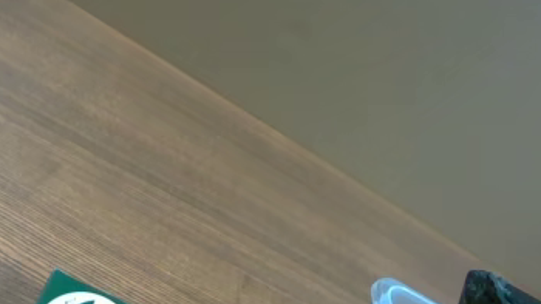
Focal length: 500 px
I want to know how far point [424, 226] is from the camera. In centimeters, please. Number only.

69.2

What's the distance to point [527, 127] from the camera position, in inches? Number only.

24.8

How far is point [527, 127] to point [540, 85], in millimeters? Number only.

54

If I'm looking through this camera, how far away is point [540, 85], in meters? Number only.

0.603

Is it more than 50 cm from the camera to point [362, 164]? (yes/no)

yes

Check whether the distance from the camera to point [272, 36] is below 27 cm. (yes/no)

no

